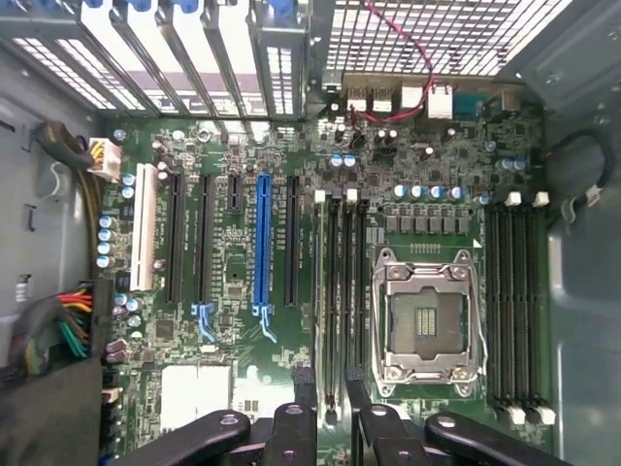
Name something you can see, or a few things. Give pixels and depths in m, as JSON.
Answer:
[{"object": "ram", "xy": [320, 291], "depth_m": 0.271}, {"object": "socket", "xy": [424, 321], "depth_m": 0.271}]

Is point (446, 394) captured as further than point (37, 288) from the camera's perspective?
Yes

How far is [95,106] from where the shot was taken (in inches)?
10.25

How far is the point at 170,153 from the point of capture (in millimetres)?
276

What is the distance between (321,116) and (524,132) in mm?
155

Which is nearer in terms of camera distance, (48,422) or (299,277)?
(48,422)

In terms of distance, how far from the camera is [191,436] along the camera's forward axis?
91 mm

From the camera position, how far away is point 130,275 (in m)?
0.265

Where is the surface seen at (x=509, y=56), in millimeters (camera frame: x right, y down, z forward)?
(121, -109, 228)

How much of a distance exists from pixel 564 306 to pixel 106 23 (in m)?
0.324

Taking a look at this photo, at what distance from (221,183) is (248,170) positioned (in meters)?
0.022

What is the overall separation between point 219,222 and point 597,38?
23.9 centimetres

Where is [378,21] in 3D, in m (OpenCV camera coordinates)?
(0.033, -0.102, 0.180)

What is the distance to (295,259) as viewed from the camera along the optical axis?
0.272 meters

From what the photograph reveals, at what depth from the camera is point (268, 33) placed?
17.5 cm

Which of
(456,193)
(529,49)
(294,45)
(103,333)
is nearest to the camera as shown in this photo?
(294,45)

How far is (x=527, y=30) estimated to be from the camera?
201 millimetres

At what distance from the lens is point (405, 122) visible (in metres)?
0.284
